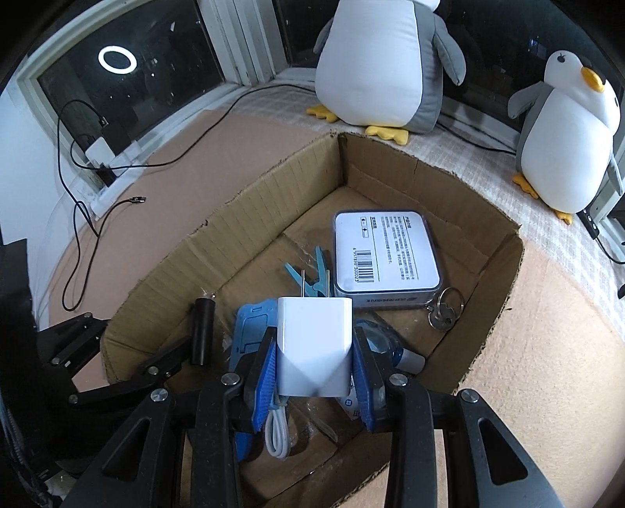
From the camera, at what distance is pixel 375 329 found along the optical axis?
0.147 metres

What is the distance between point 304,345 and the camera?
0.343 ft

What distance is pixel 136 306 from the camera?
13.7cm

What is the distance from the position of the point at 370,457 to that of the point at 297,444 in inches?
2.35

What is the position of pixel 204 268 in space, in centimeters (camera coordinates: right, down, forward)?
(-8.2, -0.2, 16.9)

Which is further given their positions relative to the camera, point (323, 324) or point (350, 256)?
point (350, 256)

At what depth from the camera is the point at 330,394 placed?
10.0 centimetres

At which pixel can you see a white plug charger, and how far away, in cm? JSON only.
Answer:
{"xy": [313, 344], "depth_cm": 10.5}

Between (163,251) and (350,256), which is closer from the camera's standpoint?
(350,256)

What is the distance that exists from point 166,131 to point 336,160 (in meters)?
0.418

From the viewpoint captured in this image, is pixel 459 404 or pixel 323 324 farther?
pixel 323 324

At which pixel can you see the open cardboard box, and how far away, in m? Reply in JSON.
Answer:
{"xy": [254, 218], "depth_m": 0.177}

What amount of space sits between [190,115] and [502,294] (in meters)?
0.581

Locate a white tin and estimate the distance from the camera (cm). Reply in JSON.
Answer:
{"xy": [386, 253], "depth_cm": 14.9}

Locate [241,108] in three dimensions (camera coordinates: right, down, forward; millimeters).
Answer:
(-139, -310, 370)

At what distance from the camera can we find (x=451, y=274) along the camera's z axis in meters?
0.164

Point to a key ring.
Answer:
[445,308]

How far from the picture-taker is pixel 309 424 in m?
0.134

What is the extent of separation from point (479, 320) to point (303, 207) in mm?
163

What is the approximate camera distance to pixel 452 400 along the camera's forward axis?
0.220 ft

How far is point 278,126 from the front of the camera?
0.302 m
